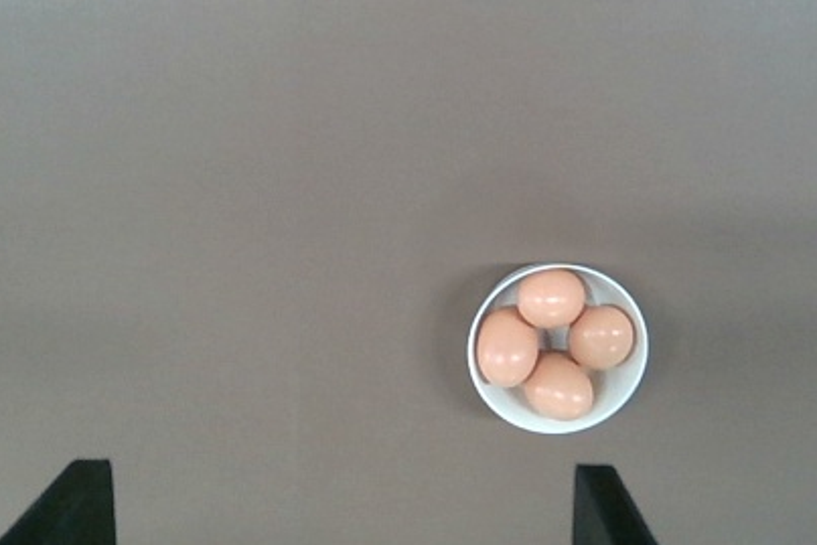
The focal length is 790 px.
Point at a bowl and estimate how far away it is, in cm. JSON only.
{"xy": [615, 383], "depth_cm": 53.1}
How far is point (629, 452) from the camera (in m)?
0.581
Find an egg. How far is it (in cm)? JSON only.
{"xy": [556, 390], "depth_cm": 51.5}
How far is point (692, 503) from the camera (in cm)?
58.7
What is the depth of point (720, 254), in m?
0.552
